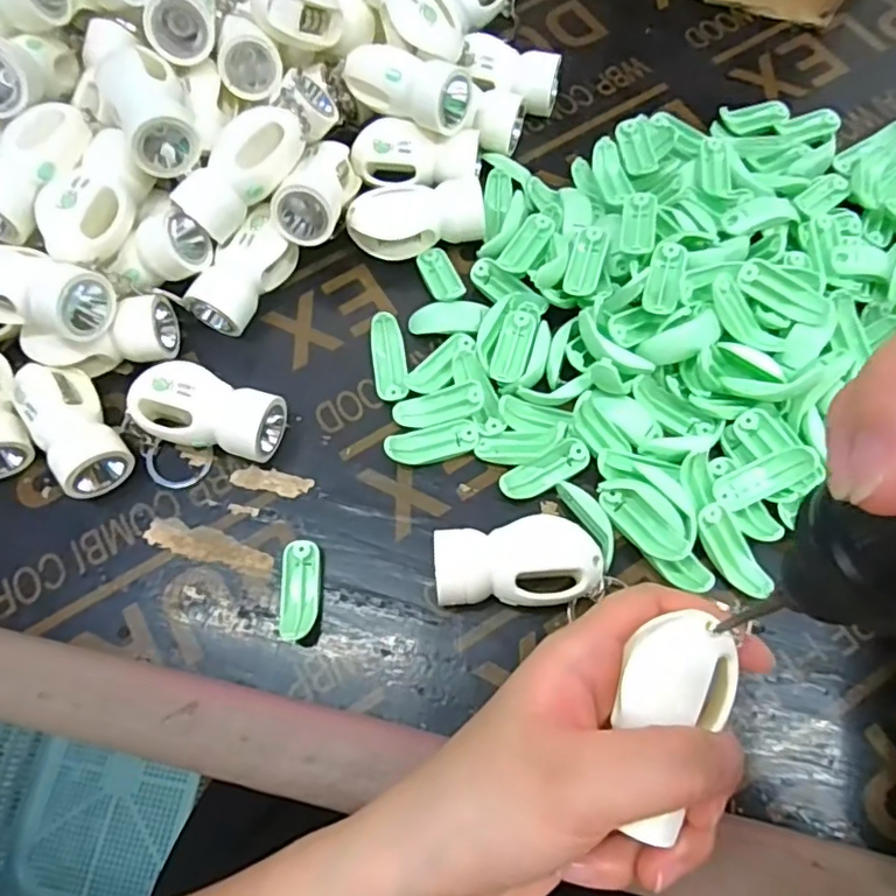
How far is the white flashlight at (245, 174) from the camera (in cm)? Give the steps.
Edges: (291, 112), (192, 220)
Actual span ≈ 6.7 cm
Span in pixels = √((291 - 192)² + (220 - 112)²) = 147 px
Focal length ≈ 670 px
Depth = focal length · actual span / span in pixels = 670 · 6.7 / 147 = 30.5 cm
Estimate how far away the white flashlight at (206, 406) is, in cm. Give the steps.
Edges: (130, 386), (283, 436)
Actual span ≈ 7.1 cm
Span in pixels = √((283 - 130)² + (436 - 386)²) = 161 px
Depth = focal length · actual span / span in pixels = 670 · 7.1 / 161 = 29.5 cm
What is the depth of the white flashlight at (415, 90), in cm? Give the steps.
Edges: (343, 64), (471, 107)
Actual span ≈ 6.6 cm
Span in pixels = √((471 - 343)² + (107 - 64)²) = 135 px
Depth = focal length · actual span / span in pixels = 670 · 6.6 / 135 = 32.8 cm
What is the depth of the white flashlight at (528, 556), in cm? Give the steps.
Edges: (433, 559), (603, 560)
Actual span ≈ 6.9 cm
Span in pixels = √((603 - 433)² + (560 - 559)²) = 170 px
Depth = focal length · actual span / span in pixels = 670 · 6.9 / 170 = 27.2 cm
